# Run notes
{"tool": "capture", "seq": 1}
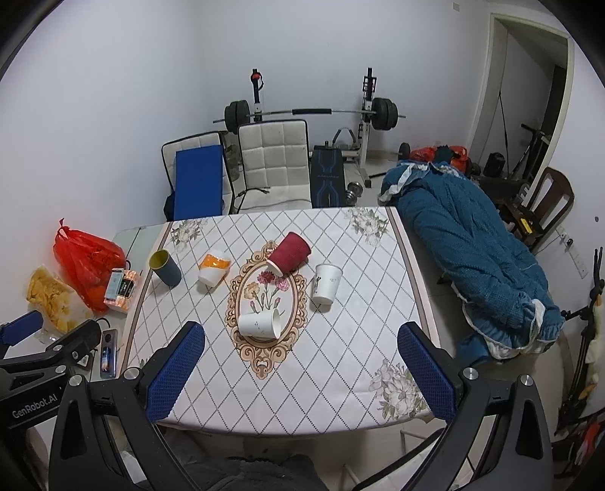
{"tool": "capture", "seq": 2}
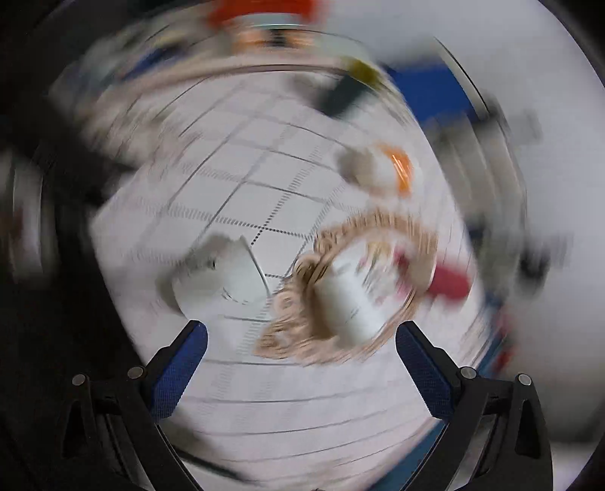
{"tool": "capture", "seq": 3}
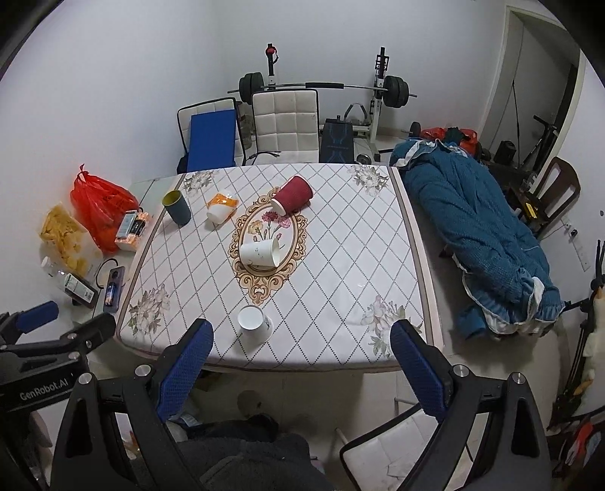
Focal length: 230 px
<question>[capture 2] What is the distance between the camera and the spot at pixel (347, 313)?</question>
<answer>26.6 centimeters</answer>
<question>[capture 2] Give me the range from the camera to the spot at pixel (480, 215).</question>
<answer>93.5 centimeters</answer>
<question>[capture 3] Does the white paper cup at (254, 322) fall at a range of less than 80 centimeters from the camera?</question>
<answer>yes</answer>
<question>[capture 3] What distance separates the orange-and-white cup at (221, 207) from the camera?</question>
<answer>66.6 centimeters</answer>
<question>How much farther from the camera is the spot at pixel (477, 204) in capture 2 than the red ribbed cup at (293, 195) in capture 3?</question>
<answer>26.2 centimeters</answer>
